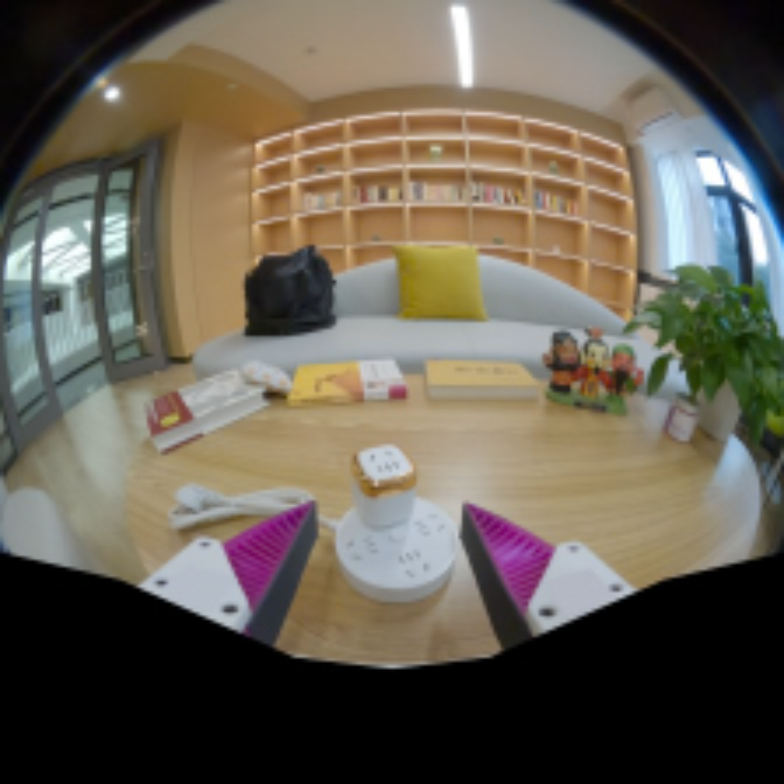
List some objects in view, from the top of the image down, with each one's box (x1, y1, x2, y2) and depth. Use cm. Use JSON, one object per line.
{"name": "wooden bookshelf", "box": [252, 108, 637, 318], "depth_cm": 216.6}
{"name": "yellow pillow", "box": [396, 245, 486, 322], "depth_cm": 129.9}
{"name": "black backpack", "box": [245, 245, 336, 336], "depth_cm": 103.0}
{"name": "light gray sofa", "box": [192, 256, 658, 378], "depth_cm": 135.1}
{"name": "colorful cartoon figurine", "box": [542, 329, 581, 396], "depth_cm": 46.8}
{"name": "colorful cartoon figurine", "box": [574, 329, 609, 399], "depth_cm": 45.7}
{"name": "colorful cartoon figurine", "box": [609, 343, 644, 399], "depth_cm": 42.3}
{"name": "tan book", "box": [424, 360, 542, 399], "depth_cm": 52.7}
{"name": "red and white book", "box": [144, 371, 270, 452], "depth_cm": 38.0}
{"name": "white cube socket adapter", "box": [350, 444, 416, 528], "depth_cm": 22.0}
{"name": "round white power strip", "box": [336, 497, 455, 602], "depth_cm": 20.3}
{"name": "white cube socket adapter", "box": [140, 536, 252, 630], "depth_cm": 6.9}
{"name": "white cube socket adapter", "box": [525, 542, 634, 634], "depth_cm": 7.0}

